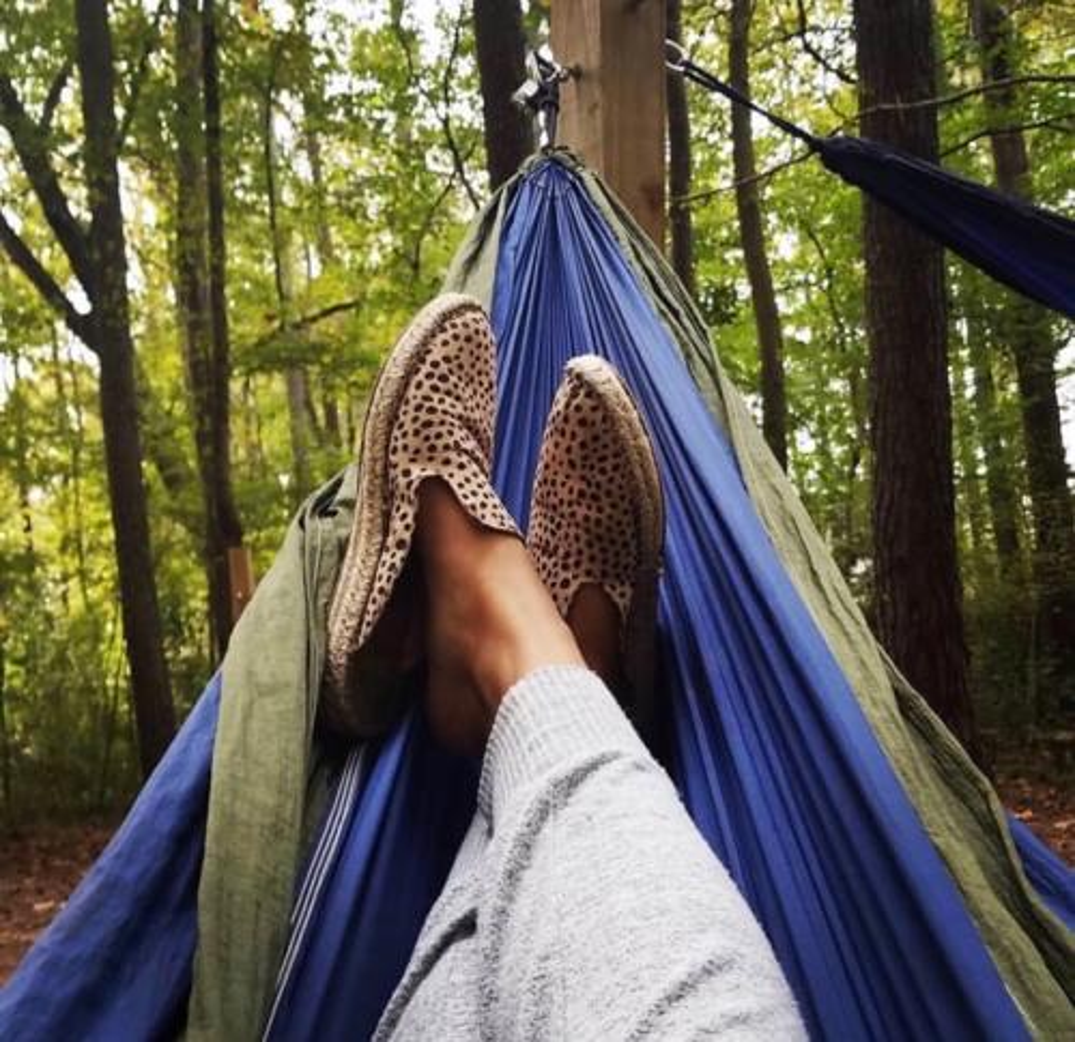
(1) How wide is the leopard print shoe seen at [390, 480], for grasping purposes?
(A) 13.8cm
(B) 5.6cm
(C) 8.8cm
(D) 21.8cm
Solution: C
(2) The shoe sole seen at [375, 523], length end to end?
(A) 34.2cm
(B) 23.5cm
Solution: B
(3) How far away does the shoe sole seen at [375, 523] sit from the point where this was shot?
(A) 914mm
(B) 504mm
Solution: A
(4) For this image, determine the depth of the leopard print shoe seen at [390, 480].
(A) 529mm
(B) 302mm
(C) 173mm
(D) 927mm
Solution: D
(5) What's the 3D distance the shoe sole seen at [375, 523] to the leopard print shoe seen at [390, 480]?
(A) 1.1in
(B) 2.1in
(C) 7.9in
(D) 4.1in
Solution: A
